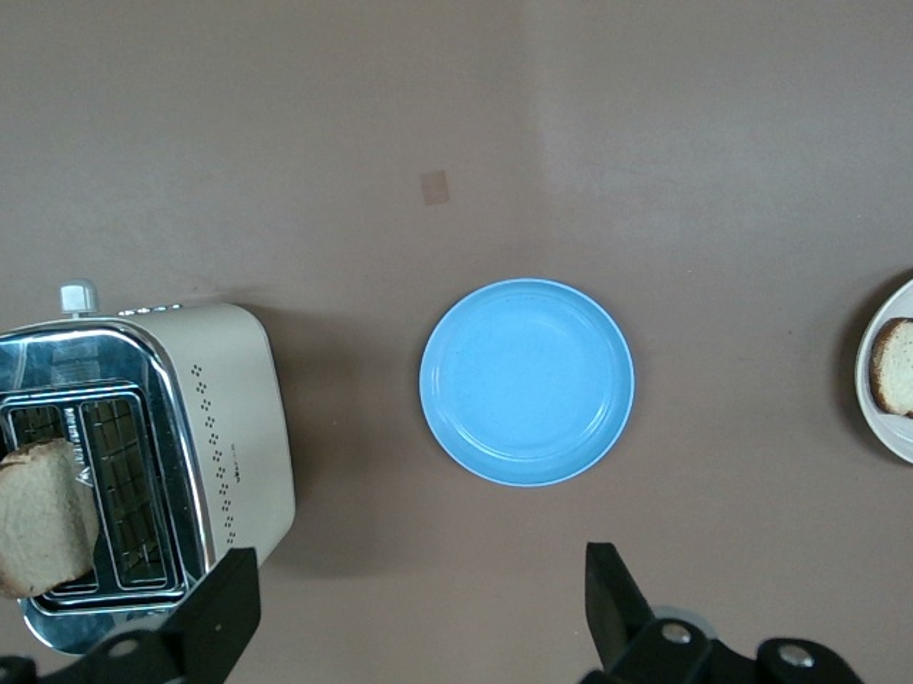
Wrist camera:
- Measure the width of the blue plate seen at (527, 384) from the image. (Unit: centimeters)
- 20.0cm
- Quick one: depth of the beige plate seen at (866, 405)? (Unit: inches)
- 19.7in
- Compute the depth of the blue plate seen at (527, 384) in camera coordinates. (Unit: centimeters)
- 53.0cm
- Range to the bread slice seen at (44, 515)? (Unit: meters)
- 0.378m
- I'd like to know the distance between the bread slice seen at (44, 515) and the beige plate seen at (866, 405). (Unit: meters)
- 0.673m
